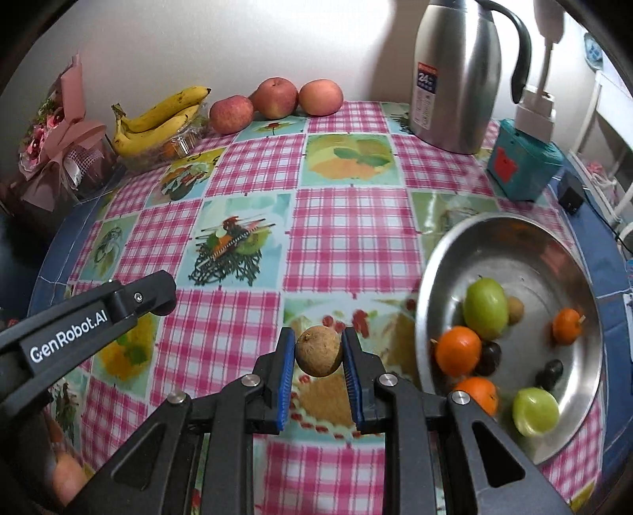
**Question:** So which is further, the spot at (298,477) or the spot at (220,312)?
**Answer:** the spot at (220,312)

**Question:** I need the actual distance from the spot at (391,160) to the spot at (271,393), not the on-screen one. Give it in m.
**Answer:** about 0.280 meters

**Question:** I'd like the distance from the camera to the spot at (432,168). Give it in m.
**Answer:** about 0.251 meters

**Question:** At what distance from the camera does the spot at (150,220) appear in m?
**Answer:** about 0.274 meters

**Question:** What depth does the camera see the spot at (271,393) at in m?
**Answer:** about 0.072 meters

**Question:** Find out if the spot at (183,221) is farther than 0.6 meters from the camera
(Y/N)
**Answer:** N

**Question:** At what distance from the camera does the spot at (391,160) appear in m?
**Answer:** about 0.263 meters

